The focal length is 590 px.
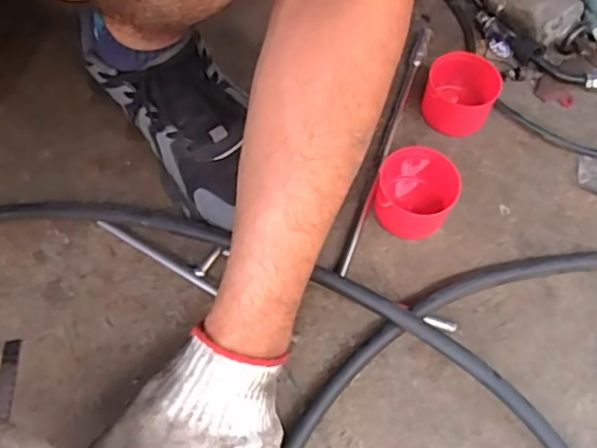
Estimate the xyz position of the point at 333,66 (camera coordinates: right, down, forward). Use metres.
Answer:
(0.020, -0.090, 0.330)

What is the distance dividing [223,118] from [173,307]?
156 millimetres

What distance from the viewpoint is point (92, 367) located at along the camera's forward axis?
46.1 centimetres

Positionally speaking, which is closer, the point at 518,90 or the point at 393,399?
the point at 393,399

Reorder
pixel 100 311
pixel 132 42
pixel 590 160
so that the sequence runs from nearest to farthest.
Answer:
pixel 132 42, pixel 100 311, pixel 590 160

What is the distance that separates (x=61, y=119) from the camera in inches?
22.22

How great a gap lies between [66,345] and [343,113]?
288 millimetres

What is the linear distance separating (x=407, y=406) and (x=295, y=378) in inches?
3.40

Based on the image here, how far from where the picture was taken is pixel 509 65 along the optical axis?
0.61m

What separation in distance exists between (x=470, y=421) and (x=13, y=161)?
1.477 ft

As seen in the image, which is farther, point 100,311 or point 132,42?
point 100,311

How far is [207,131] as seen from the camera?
474 mm

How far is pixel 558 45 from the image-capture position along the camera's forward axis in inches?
23.41

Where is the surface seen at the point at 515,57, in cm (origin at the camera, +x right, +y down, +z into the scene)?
(23.0, -17.7, 60.4)

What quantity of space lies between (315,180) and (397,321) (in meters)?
0.15

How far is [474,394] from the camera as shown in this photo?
44.8 centimetres

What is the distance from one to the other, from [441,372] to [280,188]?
210 millimetres

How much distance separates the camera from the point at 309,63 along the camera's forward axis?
0.33 meters

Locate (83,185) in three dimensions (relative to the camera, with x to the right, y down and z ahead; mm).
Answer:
(-189, -35, 531)

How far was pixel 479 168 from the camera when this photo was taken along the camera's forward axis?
0.55 metres

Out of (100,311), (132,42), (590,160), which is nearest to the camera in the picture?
(132,42)

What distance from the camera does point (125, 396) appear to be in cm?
45.0
